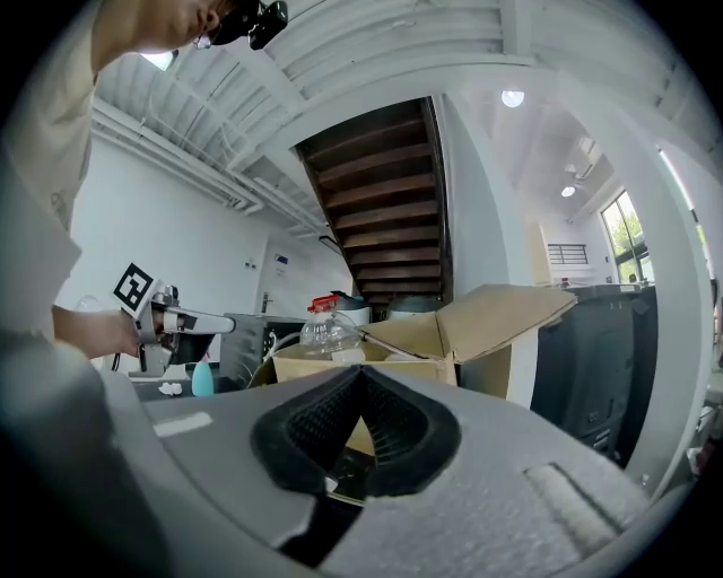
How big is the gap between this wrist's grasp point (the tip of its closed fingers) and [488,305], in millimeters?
451

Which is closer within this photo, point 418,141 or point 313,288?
point 418,141

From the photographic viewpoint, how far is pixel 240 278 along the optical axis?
2.077 metres

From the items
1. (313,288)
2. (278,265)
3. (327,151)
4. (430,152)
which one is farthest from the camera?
(313,288)

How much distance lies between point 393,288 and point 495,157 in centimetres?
193.5

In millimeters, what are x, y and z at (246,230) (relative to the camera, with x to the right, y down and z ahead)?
(-1665, -786, 2137)

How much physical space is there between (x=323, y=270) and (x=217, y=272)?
2.146 metres

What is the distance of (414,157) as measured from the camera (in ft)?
3.869

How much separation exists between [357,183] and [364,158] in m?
0.250

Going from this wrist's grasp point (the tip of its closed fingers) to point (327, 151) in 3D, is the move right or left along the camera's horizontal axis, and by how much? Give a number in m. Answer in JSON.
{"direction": "left", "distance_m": 0.311}

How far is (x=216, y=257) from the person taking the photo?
1776mm

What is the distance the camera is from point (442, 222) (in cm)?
149.0

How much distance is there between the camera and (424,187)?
1340 millimetres

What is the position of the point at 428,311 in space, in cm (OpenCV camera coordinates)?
(50.5, 19.7, 123.0)

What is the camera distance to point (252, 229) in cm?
221.7

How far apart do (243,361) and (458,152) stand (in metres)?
1.835

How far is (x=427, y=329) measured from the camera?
0.764m

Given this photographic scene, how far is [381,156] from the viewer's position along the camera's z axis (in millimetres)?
1289

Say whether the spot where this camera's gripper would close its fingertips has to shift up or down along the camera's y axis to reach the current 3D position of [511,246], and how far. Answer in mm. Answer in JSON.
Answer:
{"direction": "up", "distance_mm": 180}

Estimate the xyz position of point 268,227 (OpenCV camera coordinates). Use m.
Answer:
(-1.500, -0.925, 2.461)

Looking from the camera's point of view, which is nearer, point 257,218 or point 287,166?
point 287,166

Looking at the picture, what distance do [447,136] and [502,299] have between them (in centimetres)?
147.8

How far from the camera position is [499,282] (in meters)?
0.518

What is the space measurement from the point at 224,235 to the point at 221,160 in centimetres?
95.7

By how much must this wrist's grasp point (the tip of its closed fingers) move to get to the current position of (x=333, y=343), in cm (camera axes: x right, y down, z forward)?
(-9.5, 16.1, 48.9)

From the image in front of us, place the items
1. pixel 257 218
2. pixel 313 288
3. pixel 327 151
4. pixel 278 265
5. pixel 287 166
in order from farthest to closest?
1. pixel 313 288
2. pixel 278 265
3. pixel 257 218
4. pixel 287 166
5. pixel 327 151

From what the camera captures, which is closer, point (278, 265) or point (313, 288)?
point (278, 265)
